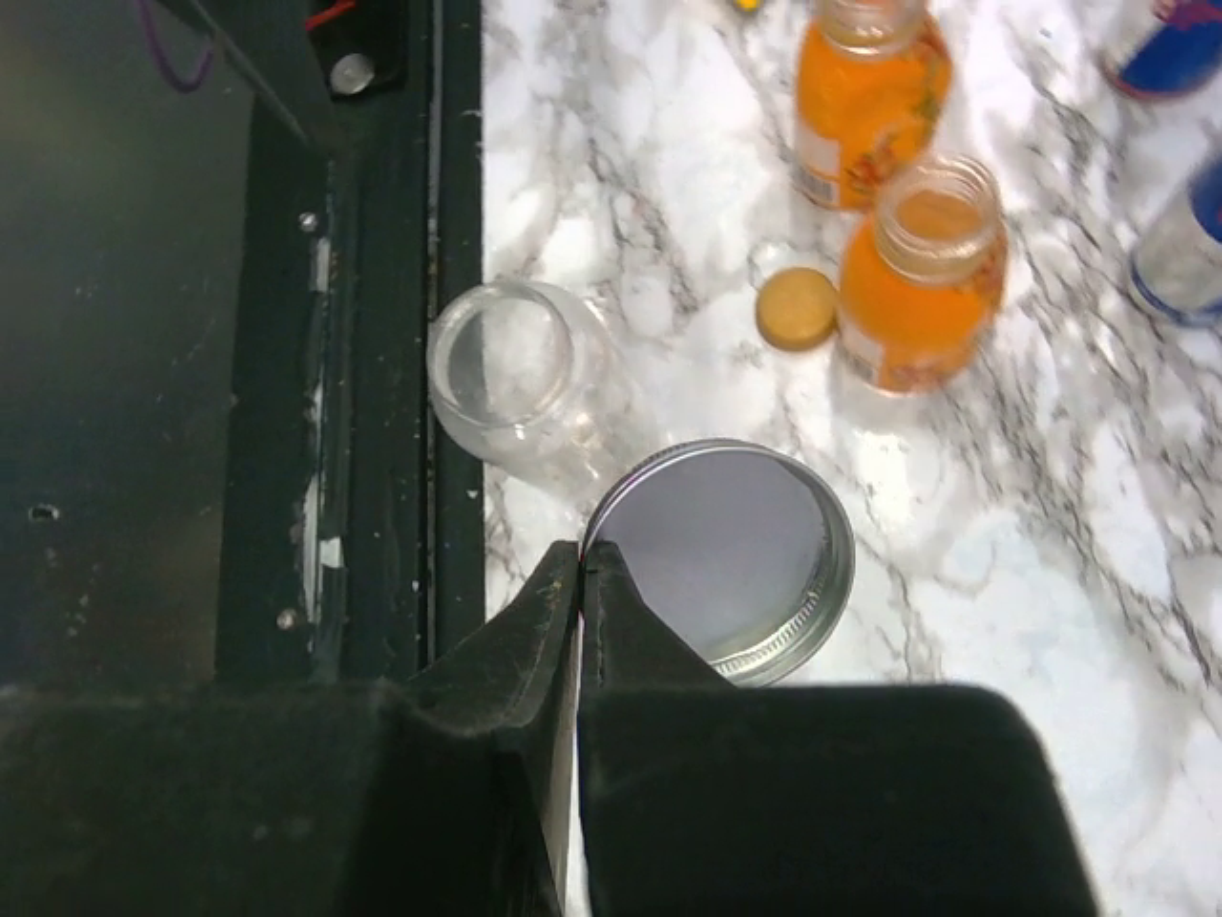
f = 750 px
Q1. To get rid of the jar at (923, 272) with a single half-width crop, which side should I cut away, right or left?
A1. right

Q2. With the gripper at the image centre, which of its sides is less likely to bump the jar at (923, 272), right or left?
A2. left

